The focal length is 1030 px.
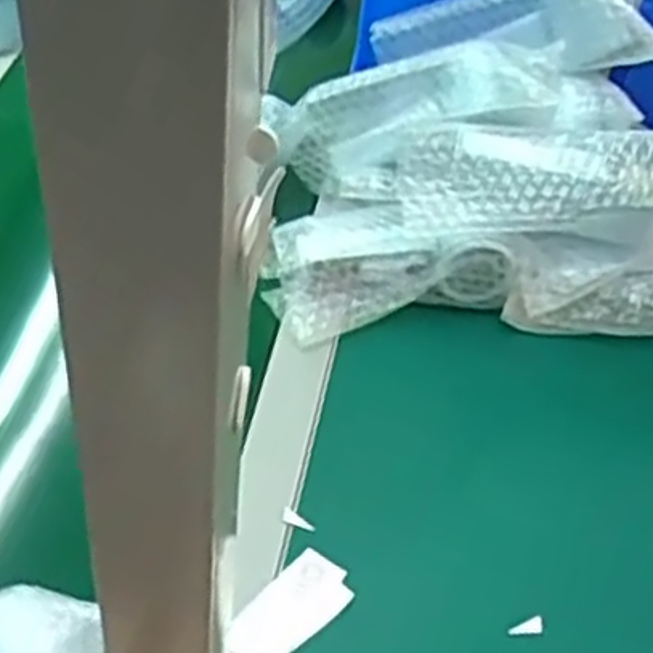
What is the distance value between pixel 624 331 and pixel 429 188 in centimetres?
17.3

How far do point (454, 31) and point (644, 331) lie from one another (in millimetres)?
260

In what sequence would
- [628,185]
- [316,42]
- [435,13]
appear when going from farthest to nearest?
[316,42]
[435,13]
[628,185]

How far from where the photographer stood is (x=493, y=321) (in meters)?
0.750

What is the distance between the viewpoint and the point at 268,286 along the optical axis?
75.4 centimetres

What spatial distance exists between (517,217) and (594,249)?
7.4 cm

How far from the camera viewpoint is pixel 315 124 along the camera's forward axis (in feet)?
2.600

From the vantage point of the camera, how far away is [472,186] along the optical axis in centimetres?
70.9

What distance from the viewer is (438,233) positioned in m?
0.719

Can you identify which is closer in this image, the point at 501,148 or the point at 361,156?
the point at 501,148

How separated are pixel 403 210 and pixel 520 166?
0.085 metres

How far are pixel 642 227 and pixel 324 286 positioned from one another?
0.224m

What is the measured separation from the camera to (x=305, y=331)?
71.6cm

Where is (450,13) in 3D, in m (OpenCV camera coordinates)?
(0.092, -0.233, 0.776)

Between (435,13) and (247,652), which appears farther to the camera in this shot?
(435,13)

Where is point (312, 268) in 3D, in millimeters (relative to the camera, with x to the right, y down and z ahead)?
(-10, -41, 732)

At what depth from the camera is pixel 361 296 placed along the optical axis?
735 millimetres

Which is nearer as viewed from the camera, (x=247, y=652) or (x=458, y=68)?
(x=247, y=652)

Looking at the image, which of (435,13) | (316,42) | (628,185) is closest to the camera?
(628,185)

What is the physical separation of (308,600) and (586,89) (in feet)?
1.369

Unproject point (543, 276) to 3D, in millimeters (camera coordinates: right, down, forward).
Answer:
(153, -35, 739)

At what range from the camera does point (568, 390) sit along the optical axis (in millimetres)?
719

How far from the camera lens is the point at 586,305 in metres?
0.737
